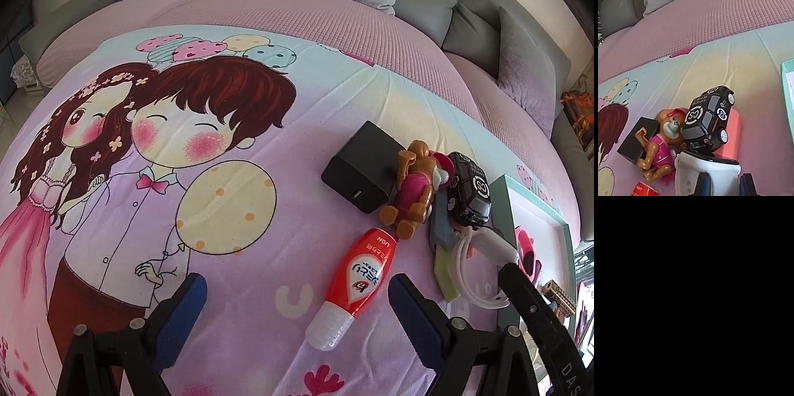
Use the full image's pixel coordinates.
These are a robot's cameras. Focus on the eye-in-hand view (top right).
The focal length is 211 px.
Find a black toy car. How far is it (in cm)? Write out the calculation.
Pixel: (710, 119)
Opposite edges: (686, 115), (727, 122)
Apparent span = sqrt((727 - 686)^2 + (122 - 115)^2) = 42 px
Actual span ≈ 3.4 cm
Depth = focal length * actual span / apparent span = 211 * 3.4 / 42 = 17.1 cm
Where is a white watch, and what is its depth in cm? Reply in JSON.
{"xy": [710, 173], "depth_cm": 11.0}
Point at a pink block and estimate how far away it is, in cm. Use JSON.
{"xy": [734, 136], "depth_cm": 17.8}
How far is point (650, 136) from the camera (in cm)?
20.6
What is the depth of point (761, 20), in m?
0.347
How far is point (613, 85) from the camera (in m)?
0.397
